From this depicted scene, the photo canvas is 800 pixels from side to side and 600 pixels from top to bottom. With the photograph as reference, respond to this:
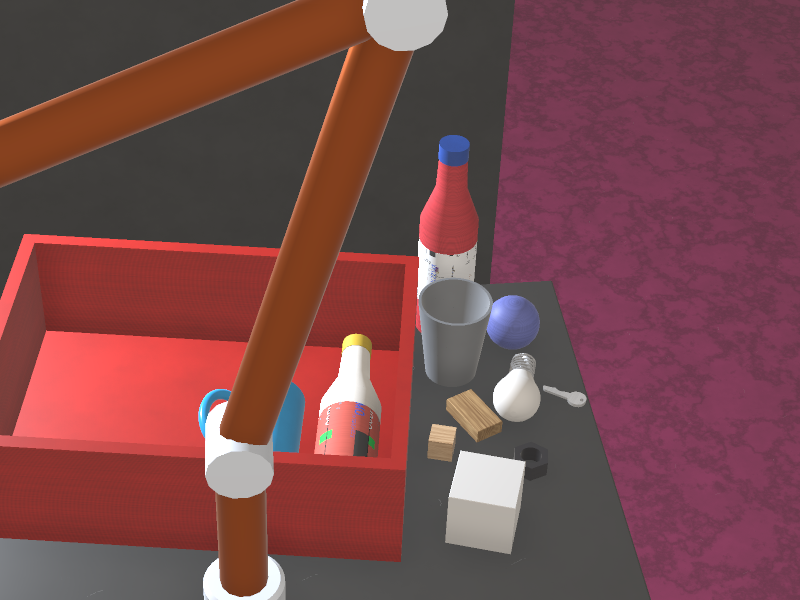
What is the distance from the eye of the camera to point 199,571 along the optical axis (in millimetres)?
1518

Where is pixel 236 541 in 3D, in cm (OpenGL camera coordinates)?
(-13.7, -20.3, -140.6)

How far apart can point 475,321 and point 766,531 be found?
1120mm

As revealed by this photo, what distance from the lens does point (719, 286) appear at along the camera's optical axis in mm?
3061

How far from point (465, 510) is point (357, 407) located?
0.508 ft

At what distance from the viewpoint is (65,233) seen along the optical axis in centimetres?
216.6

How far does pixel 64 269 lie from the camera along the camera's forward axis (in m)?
1.704

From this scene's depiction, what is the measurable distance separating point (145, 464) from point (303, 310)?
0.979ft

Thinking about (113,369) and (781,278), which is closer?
(113,369)

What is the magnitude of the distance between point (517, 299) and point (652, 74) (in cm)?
197.8

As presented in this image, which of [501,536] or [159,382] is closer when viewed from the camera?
[501,536]

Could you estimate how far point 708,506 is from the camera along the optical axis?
2.638m

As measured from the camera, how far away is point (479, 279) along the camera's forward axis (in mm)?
2306

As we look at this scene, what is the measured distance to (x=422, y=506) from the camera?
5.211 ft

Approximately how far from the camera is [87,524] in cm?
152.2

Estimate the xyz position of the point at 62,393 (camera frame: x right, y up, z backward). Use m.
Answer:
(-0.340, -0.094, -1.686)

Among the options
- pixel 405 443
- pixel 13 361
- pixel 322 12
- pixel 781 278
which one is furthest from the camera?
pixel 781 278
